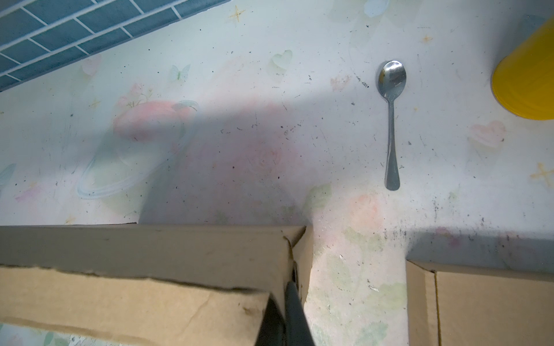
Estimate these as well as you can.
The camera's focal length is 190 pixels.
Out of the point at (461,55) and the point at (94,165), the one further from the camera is the point at (94,165).
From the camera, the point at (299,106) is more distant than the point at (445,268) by 9.9 cm.
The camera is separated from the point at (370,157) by 26.6 cm.
